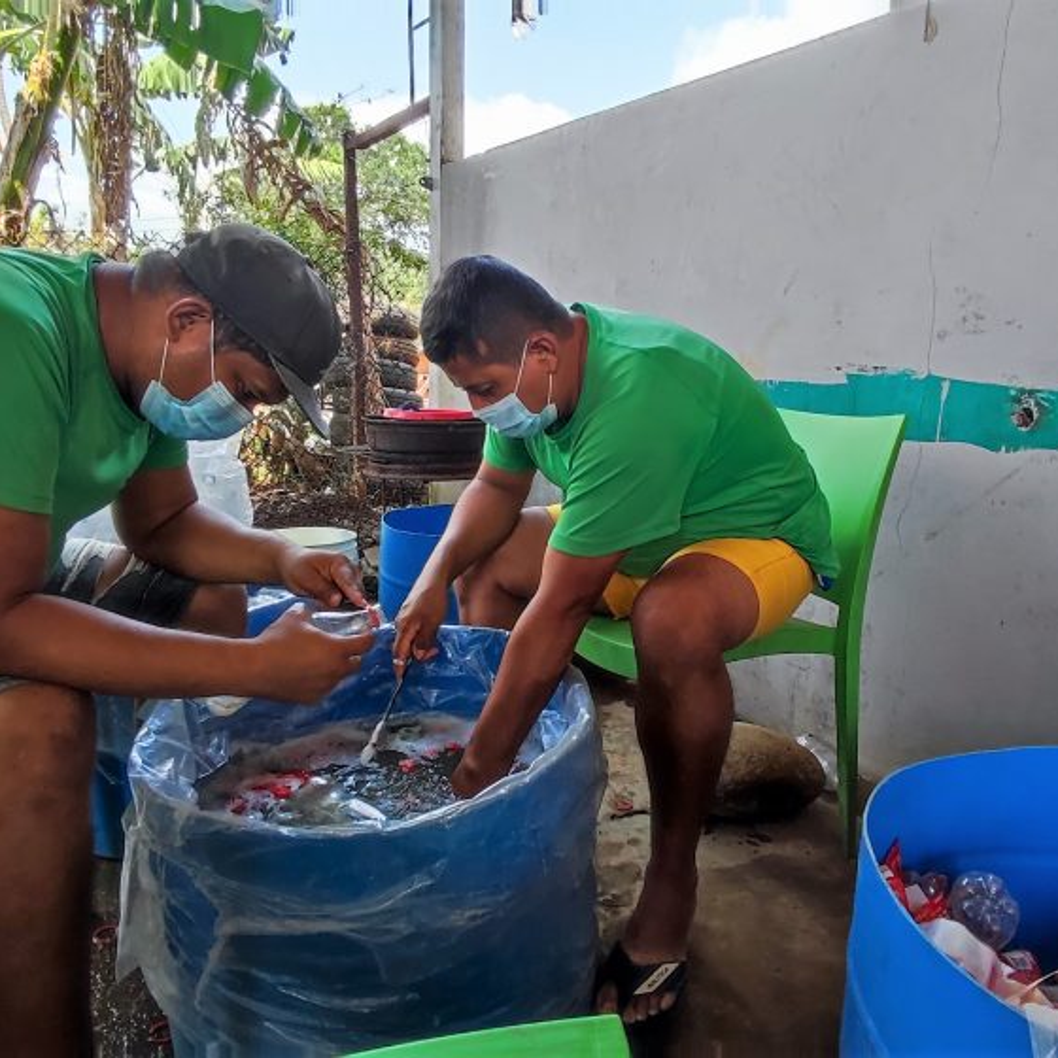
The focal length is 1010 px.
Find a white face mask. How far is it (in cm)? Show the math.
Location: (195, 410)
Opposite edges: (142, 393), (252, 420)
Span in pixels = sqrt((252 - 142)^2 + (420 - 393)^2) = 113 px
Physical span: about 13.4 cm
Depth = focal length * physical span / span in pixels = 1010 * 13.4 / 113 = 119.8 cm
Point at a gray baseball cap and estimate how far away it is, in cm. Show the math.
Location: (271, 303)
Opposite edges: (214, 229), (329, 435)
Span in pixels = sqrt((329 - 214)^2 + (435 - 229)^2) = 236 px
Physical span: about 27.1 cm
Depth = focal length * physical span / span in pixels = 1010 * 27.1 / 236 = 116.0 cm
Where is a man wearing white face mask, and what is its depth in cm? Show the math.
Location: (616, 546)
Opposite edges: (577, 308), (679, 994)
Span in pixels = sqrt((679 - 577)^2 + (994 - 308)^2) = 694 px
Physical span: about 94.1 cm
Depth = focal length * physical span / span in pixels = 1010 * 94.1 / 694 = 136.9 cm
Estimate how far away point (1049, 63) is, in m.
1.50
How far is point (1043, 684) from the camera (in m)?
1.61
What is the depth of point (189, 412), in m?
1.20
